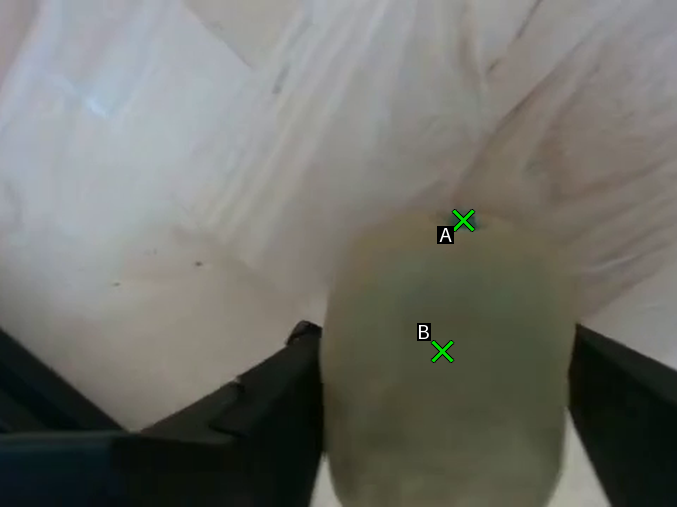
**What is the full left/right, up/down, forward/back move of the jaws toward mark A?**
0.1 centimeters to the right; 3.3 centimeters up; 1.5 centimeters back

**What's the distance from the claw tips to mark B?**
3.3 centimeters

